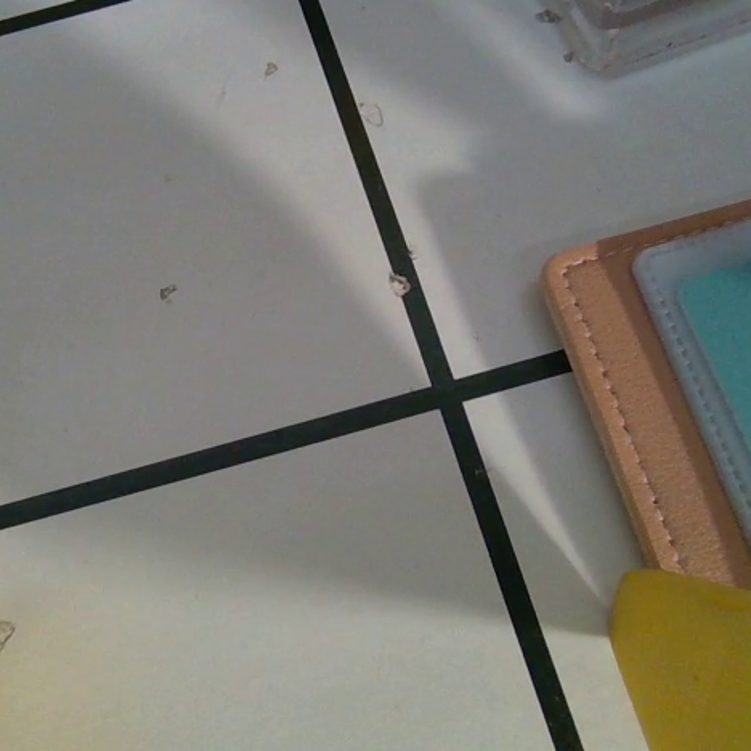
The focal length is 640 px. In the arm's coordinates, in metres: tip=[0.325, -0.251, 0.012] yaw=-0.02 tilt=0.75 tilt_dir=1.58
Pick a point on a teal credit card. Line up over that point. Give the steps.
Teal credit card: pixel (743, 308)
Spot straight below the gripper: (299, 598)
Error right in the picture ≈ 0.070 m
Error up in the picture ≈ 0.043 m
Picture right, in the arm's axes = (cos(yaw), sin(yaw)) = (cos(-0.02), sin(-0.02)) = (1.000, -0.020)
Picture up, in the arm's axes = (-sin(yaw), cos(yaw)) = (0.020, 1.000)
Move = error right · picture right + error up · picture up = 0.070 · (1.000, -0.020) + 0.043 · (0.020, 1.000) = (0.071, 0.042) m
Target = tip + move = (0.325, -0.251) + (0.071, 0.042) = (0.396, -0.209) m
Length of the move = √(0.071² + 0.042²) = 0.082 m
Lined up already (within 0.02 m)? 0.082 ≥ 0.02, so no
